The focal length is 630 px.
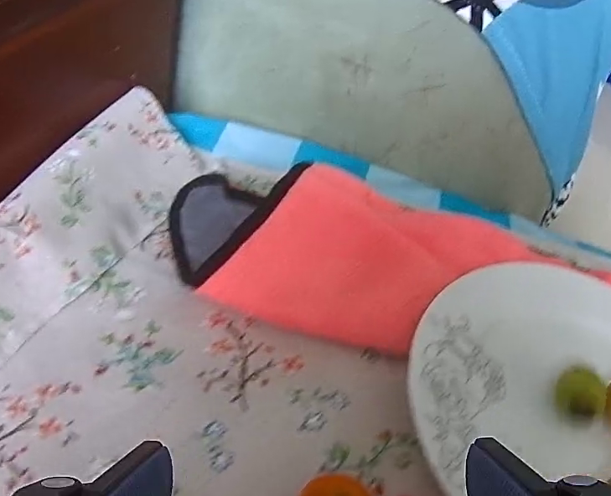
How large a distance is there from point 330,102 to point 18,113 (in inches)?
9.32

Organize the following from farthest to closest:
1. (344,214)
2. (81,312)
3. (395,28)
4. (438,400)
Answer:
(395,28) → (344,214) → (81,312) → (438,400)

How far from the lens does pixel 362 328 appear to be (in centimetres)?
31.9

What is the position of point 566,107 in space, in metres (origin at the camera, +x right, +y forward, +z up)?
(0.180, 0.400, 0.100)

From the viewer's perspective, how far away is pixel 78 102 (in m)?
0.365

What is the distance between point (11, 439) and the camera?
247 millimetres

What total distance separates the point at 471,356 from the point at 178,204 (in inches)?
7.86

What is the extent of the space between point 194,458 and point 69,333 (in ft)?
0.317

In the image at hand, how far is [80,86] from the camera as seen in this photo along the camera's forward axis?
36.0 centimetres

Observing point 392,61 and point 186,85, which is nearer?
point 392,61

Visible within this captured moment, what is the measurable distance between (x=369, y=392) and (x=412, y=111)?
0.230 m

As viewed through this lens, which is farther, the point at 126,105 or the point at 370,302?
the point at 126,105

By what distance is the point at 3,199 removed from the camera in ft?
1.058

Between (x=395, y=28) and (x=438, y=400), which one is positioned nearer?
(x=438, y=400)

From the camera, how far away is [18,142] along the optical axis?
0.320m

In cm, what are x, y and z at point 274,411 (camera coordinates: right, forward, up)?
(-1.5, 28.3, -7.6)

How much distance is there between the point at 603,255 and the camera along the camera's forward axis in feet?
1.423

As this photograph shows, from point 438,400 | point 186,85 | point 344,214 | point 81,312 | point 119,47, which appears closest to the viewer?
point 438,400

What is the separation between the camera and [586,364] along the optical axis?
1.076ft

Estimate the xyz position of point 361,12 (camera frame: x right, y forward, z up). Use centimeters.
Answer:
(3.8, 41.6, 16.6)

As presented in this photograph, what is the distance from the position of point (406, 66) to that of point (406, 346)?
21.3cm

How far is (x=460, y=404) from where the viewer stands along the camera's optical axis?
28.7 cm

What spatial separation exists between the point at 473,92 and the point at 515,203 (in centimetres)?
9.4
